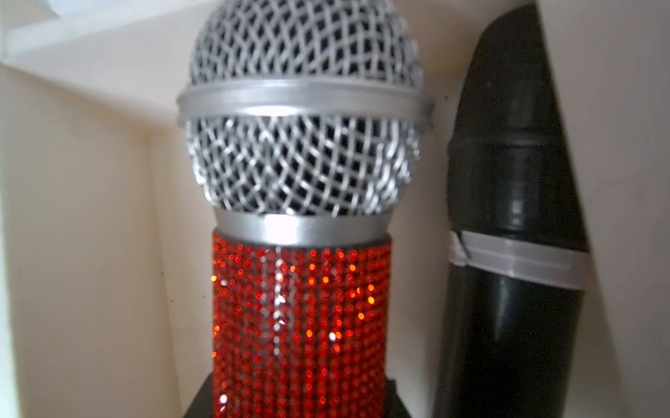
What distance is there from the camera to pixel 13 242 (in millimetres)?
66

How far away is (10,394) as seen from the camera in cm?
6.4

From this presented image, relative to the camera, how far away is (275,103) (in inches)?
2.10

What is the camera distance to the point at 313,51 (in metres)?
0.056

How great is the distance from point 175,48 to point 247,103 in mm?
41

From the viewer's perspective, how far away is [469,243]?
0.326 ft

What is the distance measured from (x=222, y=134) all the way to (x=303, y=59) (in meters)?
0.018

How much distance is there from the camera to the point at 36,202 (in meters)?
0.072

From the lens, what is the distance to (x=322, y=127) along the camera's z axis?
5.5cm

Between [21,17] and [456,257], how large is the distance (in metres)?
0.123

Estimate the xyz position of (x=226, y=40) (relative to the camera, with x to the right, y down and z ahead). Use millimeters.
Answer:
(-19, -28, 57)

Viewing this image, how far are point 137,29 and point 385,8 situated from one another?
0.177 ft

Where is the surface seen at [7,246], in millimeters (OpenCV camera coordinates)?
(-69, 8, 65)

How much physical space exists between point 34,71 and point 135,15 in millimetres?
30

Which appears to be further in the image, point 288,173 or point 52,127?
point 52,127

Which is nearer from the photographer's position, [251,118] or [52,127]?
[251,118]

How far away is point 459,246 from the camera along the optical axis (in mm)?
101

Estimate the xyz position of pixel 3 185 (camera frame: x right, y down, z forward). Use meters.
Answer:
(-0.071, -0.005, 0.065)

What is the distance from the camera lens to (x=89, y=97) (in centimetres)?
8.7

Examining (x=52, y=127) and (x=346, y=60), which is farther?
(x=52, y=127)

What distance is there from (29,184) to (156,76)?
40mm
